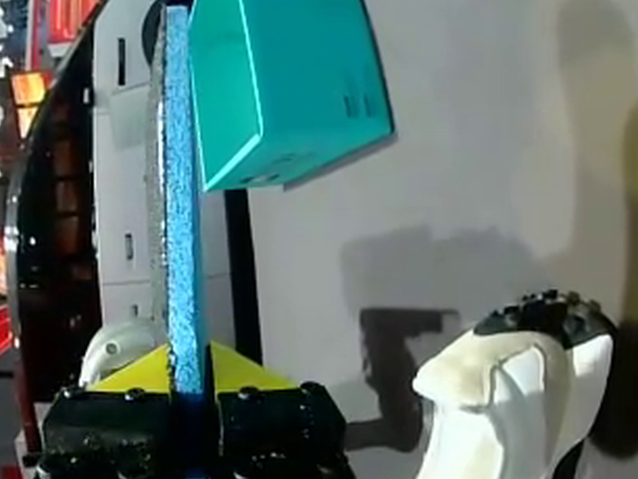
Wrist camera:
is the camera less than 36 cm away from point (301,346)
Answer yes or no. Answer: No
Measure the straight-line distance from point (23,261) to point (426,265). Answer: ~259.6 cm
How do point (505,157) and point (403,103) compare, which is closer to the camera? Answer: Point (505,157)
